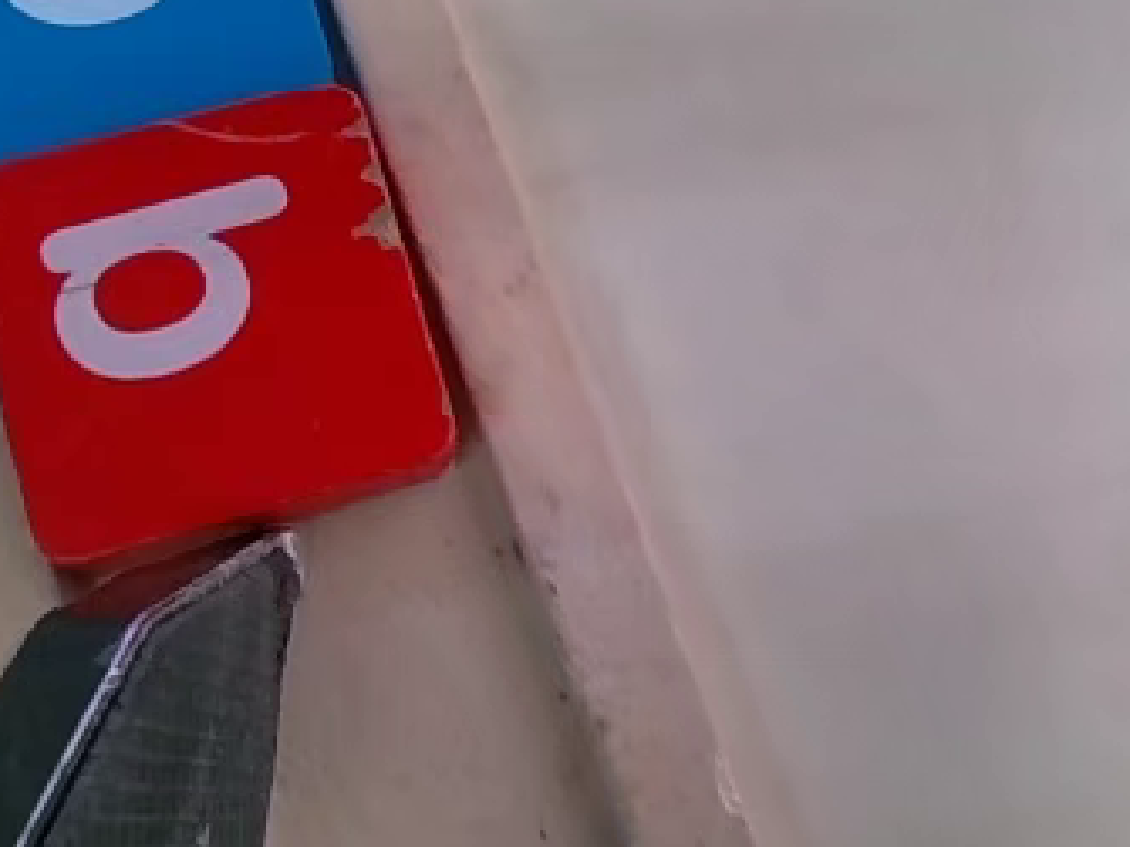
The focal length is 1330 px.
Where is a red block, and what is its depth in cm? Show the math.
Position in the image: (197, 298)
Opposite edges: (154, 125), (253, 521)
Size in pixels = √((253 − 154)² + (521 − 125)²) = 408 px
True size ≈ 3.1 cm
Depth = focal length × true size ÷ size in pixels = 1330 × 3.1 ÷ 408 = 10.1 cm
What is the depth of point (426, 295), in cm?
10.5
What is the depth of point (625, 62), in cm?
11.4
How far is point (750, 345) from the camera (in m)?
0.109
